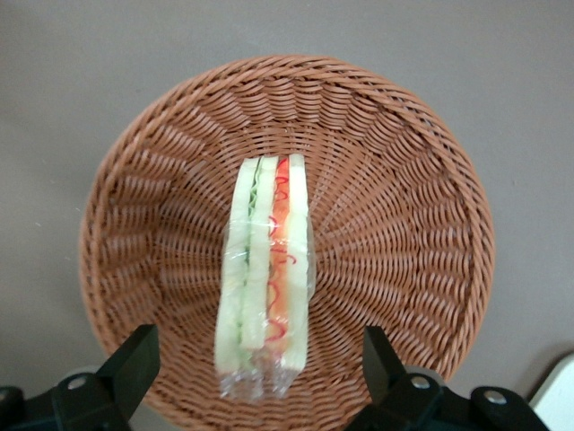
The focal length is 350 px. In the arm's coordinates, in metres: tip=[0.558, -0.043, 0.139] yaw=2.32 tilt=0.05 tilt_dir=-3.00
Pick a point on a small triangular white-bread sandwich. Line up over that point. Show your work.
Small triangular white-bread sandwich: at (266, 274)
Going straight down, the gripper lands at: (265, 316)
Error right in the picture ~ 0.001 m
Error up in the picture ~ 0.017 m
Picture right, in the arm's axes = (cos(yaw), sin(yaw)) = (cos(2.32), sin(2.32)) = (-0.681, 0.732)
Picture up, in the arm's axes = (-sin(yaw), cos(yaw)) = (-0.732, -0.681)
Move = error right * picture right + error up * picture up = 0.001 * (-0.681, 0.732) + 0.017 * (-0.732, -0.681) = (-0.013, -0.011) m
Goal = tip + move = (0.558, -0.043) + (-0.013, -0.011) = (0.545, -0.054) m
Length of the move = sqrt((-0.013)**2 + (-0.011)**2) = 0.017 m
Lined up already (within 0.02 m)? 0.017 < 0.02, so yes
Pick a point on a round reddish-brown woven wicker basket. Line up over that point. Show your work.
Round reddish-brown woven wicker basket: at (404, 224)
Going straight down, the gripper lands at: (265, 316)
Error right in the picture ~ 0.110 m
Error up in the picture ~ 0.032 m
Picture right, in the arm's axes = (cos(yaw), sin(yaw)) = (cos(2.32), sin(2.32)) = (-0.681, 0.732)
Picture up, in the arm's axes = (-sin(yaw), cos(yaw)) = (-0.732, -0.681)
Move = error right * picture right + error up * picture up = 0.110 * (-0.681, 0.732) + 0.032 * (-0.732, -0.681) = (-0.098, 0.059) m
Goal = tip + move = (0.558, -0.043) + (-0.098, 0.059) = (0.460, 0.016) m
Length of the move = sqrt((-0.098)**2 + 0.059**2) = 0.114 m
Lined up already (within 0.02 m)? 0.114 >= 0.02, so no
